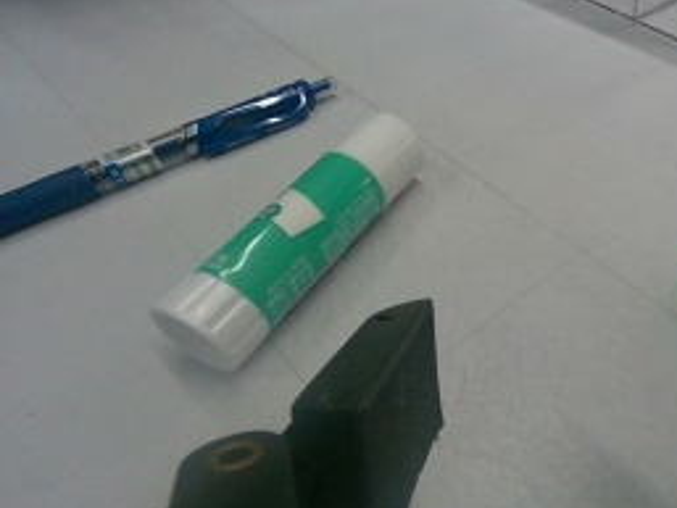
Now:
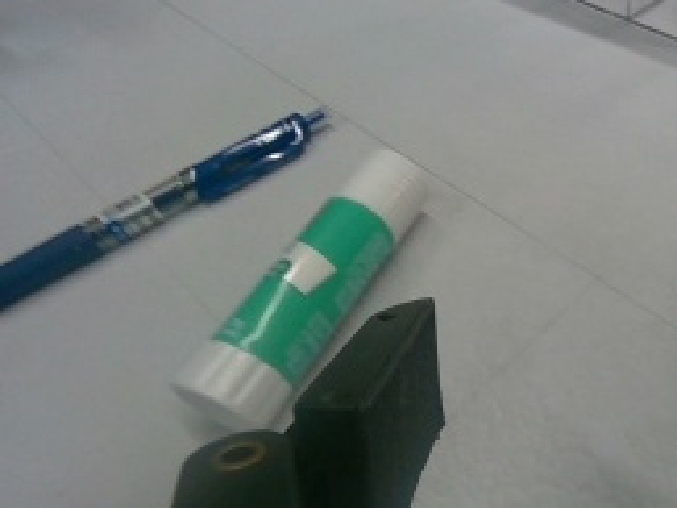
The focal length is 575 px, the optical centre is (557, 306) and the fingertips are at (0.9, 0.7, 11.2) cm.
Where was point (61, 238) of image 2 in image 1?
[60, 175]
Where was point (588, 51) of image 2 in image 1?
[594, 46]
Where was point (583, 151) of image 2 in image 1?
[579, 135]
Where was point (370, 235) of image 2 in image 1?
[361, 190]
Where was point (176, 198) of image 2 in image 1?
[177, 150]
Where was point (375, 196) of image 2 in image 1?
[371, 154]
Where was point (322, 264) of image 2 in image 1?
[311, 211]
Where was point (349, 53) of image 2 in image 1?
[360, 33]
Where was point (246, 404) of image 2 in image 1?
[222, 333]
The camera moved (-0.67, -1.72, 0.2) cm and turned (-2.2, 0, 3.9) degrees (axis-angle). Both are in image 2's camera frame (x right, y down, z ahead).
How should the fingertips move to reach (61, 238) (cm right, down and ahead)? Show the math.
Same point in image 1: (60, 175)
Lens distortion: small
Corrected for the turn = (60, 175) rotated by (2.2, 0, -3.9) degrees = (47, 186)
Parallax in y = 186 − 238 = -52 px
Pixels from centre = 186 − 306 = -120 px
Depth = (focal length × move down − pixels from centre × move ahead) ÷ parallax = (575 × (-1.72) − (-120) × 0.2) ÷ (-52) = (-989 − (-24)) ÷ (-52) = -965 ÷ (-52) = 18.6 cm
Right of the camera ≈ -16.2 cm
Down from the camera ≈ -2.3 cm
Offset = (right, down, depth) − fingertips = (-16.2, -2.3, 18.6) − (0.9, 0.7, 11.2) = (-17.1, -3.0, 7.4) cm
Between the fingers? no
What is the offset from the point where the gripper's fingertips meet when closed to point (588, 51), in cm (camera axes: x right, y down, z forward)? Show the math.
Same point in image 1: (594, 46)
Lens distortion: small
Corrected for the turn = (594, 46) rotated by (2.2, 0, -3.9) degrees = (576, 17)
Parallax in y = 17 − 51 = -34 px
Pixels from centre = 17 − 306 = -289 px
Depth = (focal length × move down − pixels from centre × move ahead) ÷ parallax = (575 × (-1.72) − (-289) × 0.2) ÷ (-34) = (-989 − (-57.8)) ÷ (-34) = -931.2 ÷ (-34) = 27.4 cm
Right of the camera ≈ 1.5 cm
Down from the camera ≈ -12.3 cm
Offset = (right, down, depth) − fingertips = (1.5, -12.3, 27.4) − (0.9, 0.7, 11.2) = (0.6, -13.0, 16.2) cm
Between the fingers? no
